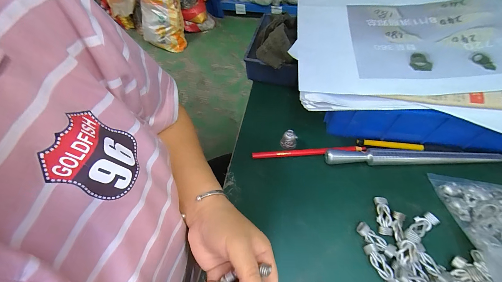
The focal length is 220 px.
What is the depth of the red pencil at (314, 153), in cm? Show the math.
Edges: (251, 155), (366, 148)
Actual size across the line of sight ≈ 17.3 cm
Size in pixels = √((366 − 251)² + (155 − 148)²) = 115 px
Depth = focal length × actual size ÷ size in pixels = 220 × 17.3 ÷ 115 = 33.1 cm
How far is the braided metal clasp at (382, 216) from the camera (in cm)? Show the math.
Edges: (380, 197), (387, 235)
Actual size across the line of sight ≈ 4.9 cm
Size in pixels = √((387 − 380)² + (235 − 197)²) = 39 px
Depth = focal length × actual size ÷ size in pixels = 220 × 4.9 ÷ 39 = 27.6 cm
